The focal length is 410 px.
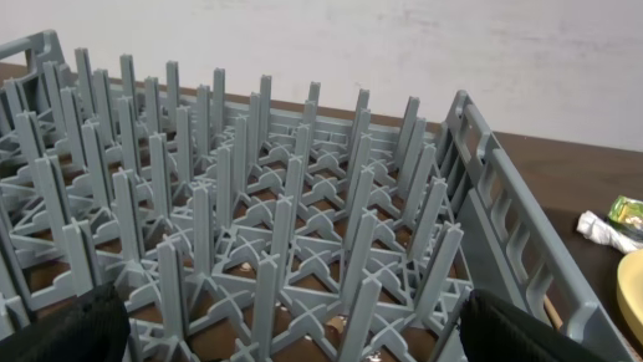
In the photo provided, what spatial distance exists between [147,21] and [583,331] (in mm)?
602

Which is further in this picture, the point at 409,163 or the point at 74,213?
the point at 409,163

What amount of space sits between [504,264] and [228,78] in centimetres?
46.6

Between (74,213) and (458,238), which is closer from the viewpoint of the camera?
(458,238)

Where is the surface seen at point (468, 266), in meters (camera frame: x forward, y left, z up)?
(0.338, -0.118, -0.069)

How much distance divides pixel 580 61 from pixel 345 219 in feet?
1.42

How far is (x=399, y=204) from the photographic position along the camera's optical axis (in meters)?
0.41

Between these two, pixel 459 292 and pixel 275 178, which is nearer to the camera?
pixel 459 292

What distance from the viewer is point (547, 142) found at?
0.61 m

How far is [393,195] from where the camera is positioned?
42.1cm

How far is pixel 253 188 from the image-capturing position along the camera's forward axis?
0.39 m

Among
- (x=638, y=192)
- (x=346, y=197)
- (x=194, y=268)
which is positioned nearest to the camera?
(x=194, y=268)

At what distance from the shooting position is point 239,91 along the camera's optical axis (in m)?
0.61

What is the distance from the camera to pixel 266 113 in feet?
1.50

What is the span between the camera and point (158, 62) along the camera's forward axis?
59.2 centimetres

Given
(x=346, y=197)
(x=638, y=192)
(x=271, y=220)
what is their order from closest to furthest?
1. (x=271, y=220)
2. (x=346, y=197)
3. (x=638, y=192)

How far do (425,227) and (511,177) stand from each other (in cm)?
7.1

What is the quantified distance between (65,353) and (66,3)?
25.39 inches

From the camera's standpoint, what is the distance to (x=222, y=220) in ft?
1.07

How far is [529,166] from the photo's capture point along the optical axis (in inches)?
21.45

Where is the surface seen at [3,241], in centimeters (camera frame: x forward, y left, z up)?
(21.3, 17.7, -3.4)

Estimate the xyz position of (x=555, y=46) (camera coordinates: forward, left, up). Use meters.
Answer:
(0.560, -0.316, 0.183)

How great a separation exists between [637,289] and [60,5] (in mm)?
753
